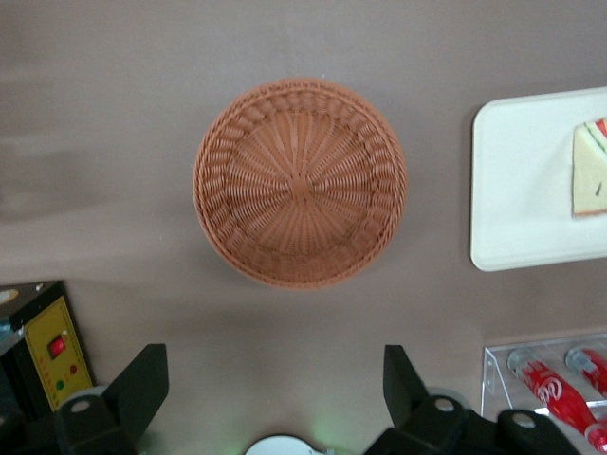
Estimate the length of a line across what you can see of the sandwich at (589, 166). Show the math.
Real size ≈ 13.8 cm
Opposite edges: (589, 122), (589, 215)
Apparent size = 215 − 122 = 93 px
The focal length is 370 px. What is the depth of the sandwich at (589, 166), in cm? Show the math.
Depth = focal length × real size ÷ apparent size = 370 × 13.8 ÷ 93 = 54.9 cm
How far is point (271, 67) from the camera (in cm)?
50.7
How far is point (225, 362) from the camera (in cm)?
64.7
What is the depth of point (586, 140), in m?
0.534
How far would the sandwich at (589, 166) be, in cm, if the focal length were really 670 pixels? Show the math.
Depth = focal length × real size ÷ apparent size = 670 × 13.8 ÷ 93 = 99.4 cm
